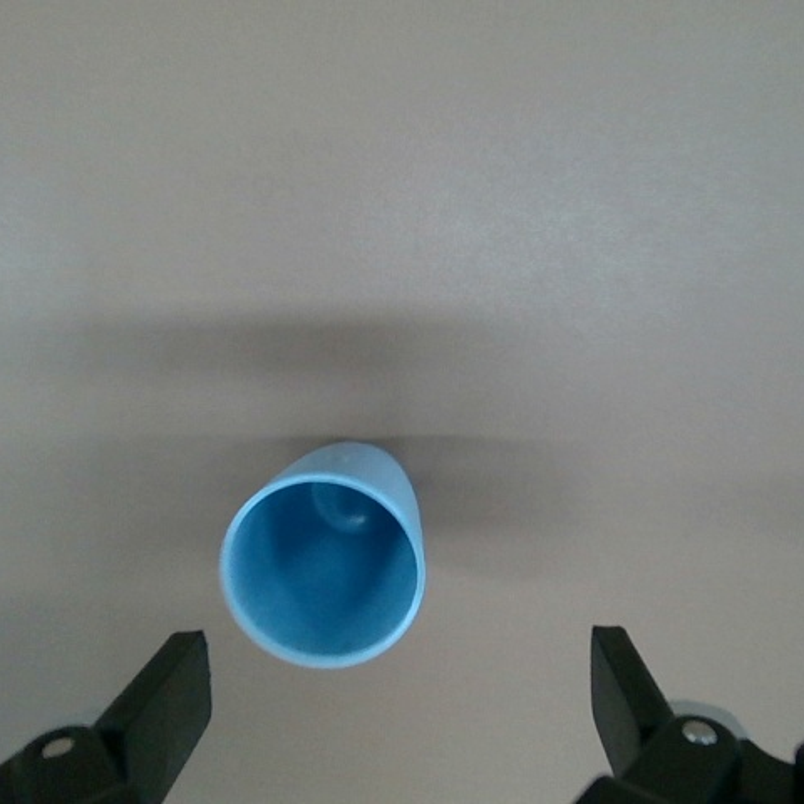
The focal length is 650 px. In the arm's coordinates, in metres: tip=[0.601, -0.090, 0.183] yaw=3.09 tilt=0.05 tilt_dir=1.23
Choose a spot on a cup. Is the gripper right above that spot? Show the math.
Cup: pixel (325, 570)
Spot straight below the gripper: (416, 520)
Gap right in the image ≈ -0.048 m
Gap up in the image ≈ -0.045 m
Image right, in the arm's axes = (cos(yaw), sin(yaw)) = (cos(3.09), sin(3.09)) = (-0.999, 0.052)
Image up, in the arm's axes = (-sin(yaw), cos(yaw)) = (-0.052, -0.999)
Move = gap right × image right + gap up × image up = -0.048 × (-0.999, 0.052) + (-0.045) × (-0.052, -0.999) = (0.050, 0.042) m
New position = tip + move = (0.601, -0.090) + (0.050, 0.042) = (0.651, -0.048) m
Length of the move = √(0.050² + 0.042²) = 0.065 m
Lined up (within 0.02 m)? 0.065 ≥ 0.02, so no
